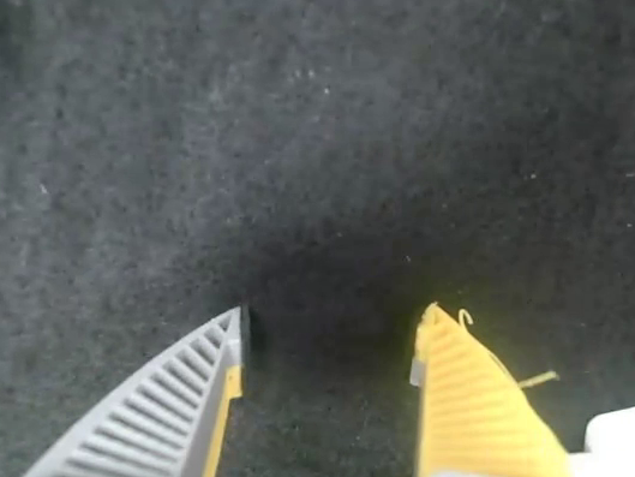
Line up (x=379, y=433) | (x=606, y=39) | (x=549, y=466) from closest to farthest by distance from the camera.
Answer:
(x=549, y=466) < (x=606, y=39) < (x=379, y=433)

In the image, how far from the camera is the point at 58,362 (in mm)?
117

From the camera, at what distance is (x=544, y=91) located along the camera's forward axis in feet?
0.342

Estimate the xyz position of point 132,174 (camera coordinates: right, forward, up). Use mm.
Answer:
(-35, 103, 12)

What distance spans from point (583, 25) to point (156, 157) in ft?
0.267

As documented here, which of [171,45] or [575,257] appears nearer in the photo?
[171,45]

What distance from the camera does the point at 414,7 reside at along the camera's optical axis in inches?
3.82

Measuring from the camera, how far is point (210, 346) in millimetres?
104

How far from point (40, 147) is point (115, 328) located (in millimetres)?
40

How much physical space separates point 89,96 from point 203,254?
3.6 centimetres

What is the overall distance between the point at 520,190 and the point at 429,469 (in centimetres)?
5.9

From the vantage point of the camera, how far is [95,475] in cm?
7.7

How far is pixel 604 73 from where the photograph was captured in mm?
104

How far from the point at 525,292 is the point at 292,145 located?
0.059 m

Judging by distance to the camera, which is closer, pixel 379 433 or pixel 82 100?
pixel 82 100

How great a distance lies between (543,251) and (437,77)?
0.043 metres

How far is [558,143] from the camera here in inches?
4.25

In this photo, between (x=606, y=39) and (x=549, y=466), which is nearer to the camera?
(x=549, y=466)

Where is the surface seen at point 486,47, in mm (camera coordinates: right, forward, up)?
(30, 100, 34)

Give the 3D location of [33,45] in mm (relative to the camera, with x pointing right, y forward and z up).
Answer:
(-49, 94, 34)

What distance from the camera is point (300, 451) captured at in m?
0.130

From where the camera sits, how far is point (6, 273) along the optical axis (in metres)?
0.109

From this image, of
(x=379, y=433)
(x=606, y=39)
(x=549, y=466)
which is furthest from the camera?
(x=379, y=433)
